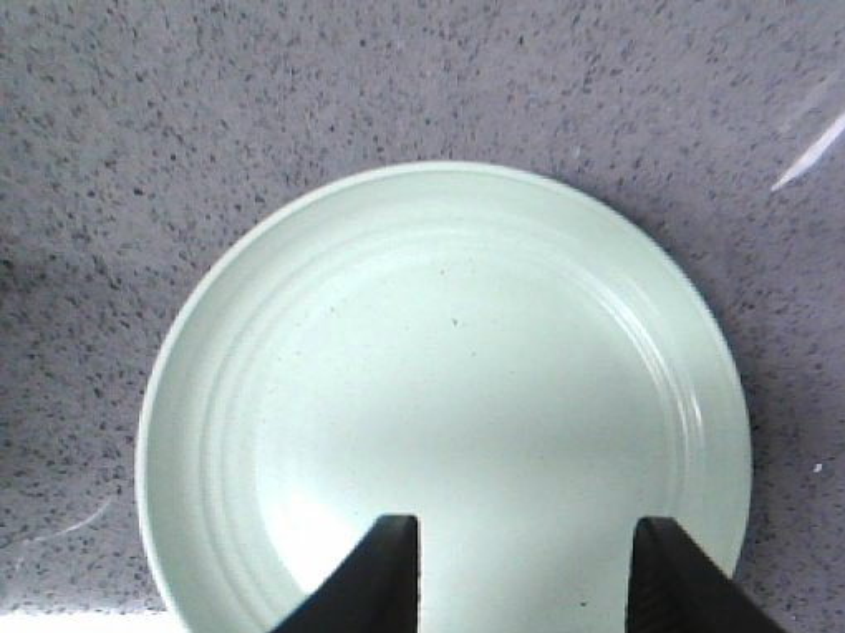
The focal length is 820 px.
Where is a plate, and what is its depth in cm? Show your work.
Pixel: (449, 332)
Edges: (147, 398), (749, 457)
Apparent size = √((749 − 147)² + (457 − 398)²) = 605 px
Physical size ≈ 19.7 cm
Depth = focal length × physical size ÷ apparent size = 820 × 19.7 ÷ 605 = 26.7 cm
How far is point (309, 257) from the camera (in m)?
0.281
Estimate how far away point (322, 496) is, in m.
0.282
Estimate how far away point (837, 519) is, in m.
0.313
